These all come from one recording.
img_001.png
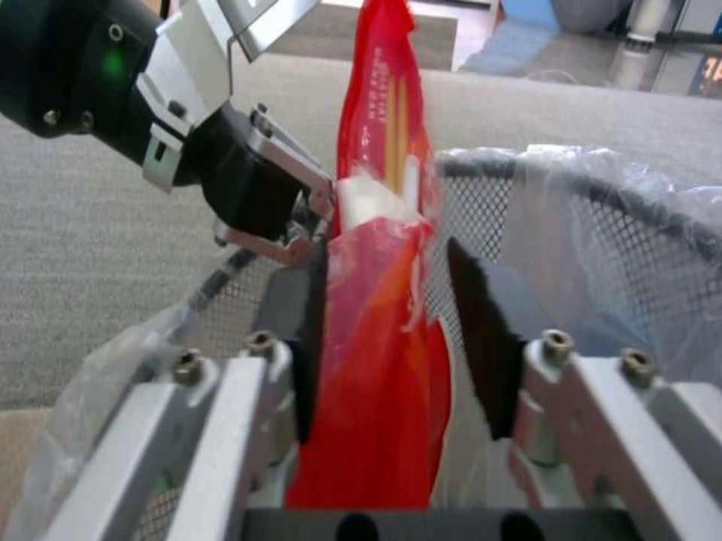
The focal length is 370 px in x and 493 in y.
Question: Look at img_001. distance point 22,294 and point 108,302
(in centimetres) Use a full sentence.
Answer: The segment joining point 22,294 and point 108,302 has a length of 16.6 centimetres.

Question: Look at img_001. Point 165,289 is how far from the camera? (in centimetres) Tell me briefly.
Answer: From the lens, point 165,289 is about 77.0 centimetres away.

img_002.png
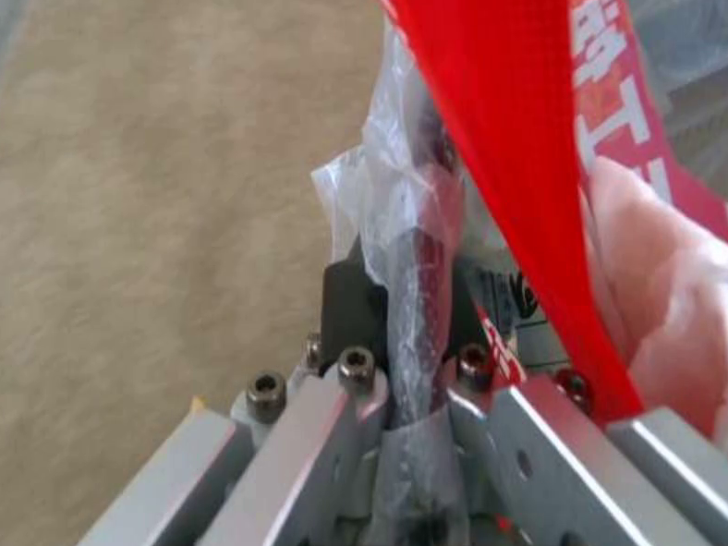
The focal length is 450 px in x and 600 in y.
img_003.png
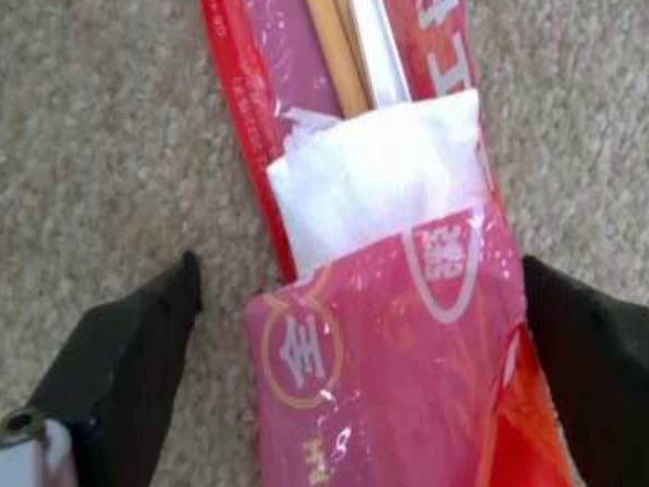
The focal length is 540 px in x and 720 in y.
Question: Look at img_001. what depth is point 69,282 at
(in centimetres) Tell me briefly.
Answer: The camera is separated from point 69,282 by 75.9 centimetres.

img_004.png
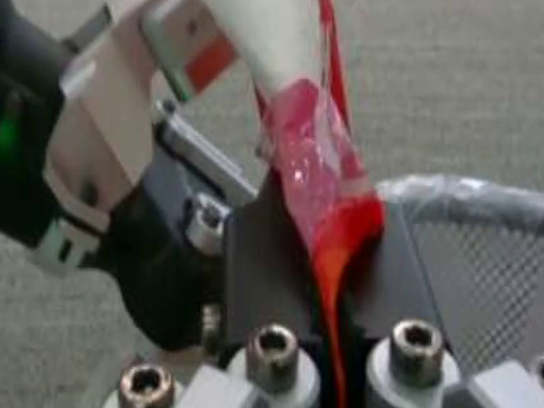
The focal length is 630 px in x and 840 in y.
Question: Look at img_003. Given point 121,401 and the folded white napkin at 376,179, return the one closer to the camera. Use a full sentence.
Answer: Measured from the camera, the closer of point 121,401 and the folded white napkin at 376,179 is point 121,401.

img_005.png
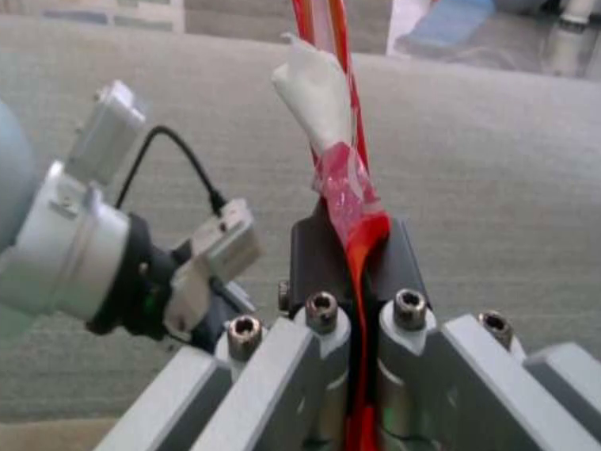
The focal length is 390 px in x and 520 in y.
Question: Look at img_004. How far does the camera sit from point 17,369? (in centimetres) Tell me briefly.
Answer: Point 17,369 has a depth from the camera of 69.2 centimetres.

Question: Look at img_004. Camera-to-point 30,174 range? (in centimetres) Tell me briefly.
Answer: In camera coordinates, point 30,174 has a depth of 18.1 centimetres.

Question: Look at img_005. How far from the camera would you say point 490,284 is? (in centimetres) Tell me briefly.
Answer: The camera is separated from point 490,284 by 99.1 centimetres.

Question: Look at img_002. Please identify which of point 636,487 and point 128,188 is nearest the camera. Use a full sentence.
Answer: Between point 636,487 and point 128,188, the lens is nearest to point 636,487.

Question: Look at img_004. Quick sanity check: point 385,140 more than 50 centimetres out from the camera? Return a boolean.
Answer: True

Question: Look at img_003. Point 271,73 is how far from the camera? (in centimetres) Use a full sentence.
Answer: Relative to the camera, point 271,73 sits at a depth of 12.8 centimetres.

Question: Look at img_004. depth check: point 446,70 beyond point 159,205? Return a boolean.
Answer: True

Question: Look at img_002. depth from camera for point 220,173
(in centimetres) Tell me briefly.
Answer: From the lens, point 220,173 is about 31.4 centimetres away.

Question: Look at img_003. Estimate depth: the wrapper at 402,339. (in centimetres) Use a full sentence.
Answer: In camera coordinates, the wrapper at 402,339 has a depth of 10.7 centimetres.

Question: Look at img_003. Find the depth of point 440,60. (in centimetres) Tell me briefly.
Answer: The camera depth at point 440,60 is 12.7 centimetres.

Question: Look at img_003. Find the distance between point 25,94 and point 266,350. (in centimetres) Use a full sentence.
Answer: A straight line from point 25,94 to point 266,350 would be 6.7 centimetres long.

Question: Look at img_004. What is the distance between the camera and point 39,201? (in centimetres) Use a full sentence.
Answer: Seen from the camera, point 39,201 lies at a depth of 18.4 centimetres.

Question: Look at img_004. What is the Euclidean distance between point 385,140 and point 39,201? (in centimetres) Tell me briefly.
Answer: Going straight from point 385,140 to point 39,201 covers 83.8 centimetres.

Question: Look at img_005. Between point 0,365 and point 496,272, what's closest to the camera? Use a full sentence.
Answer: Between point 496,272 and point 0,365, the nearer to the camera turns out to be point 0,365.

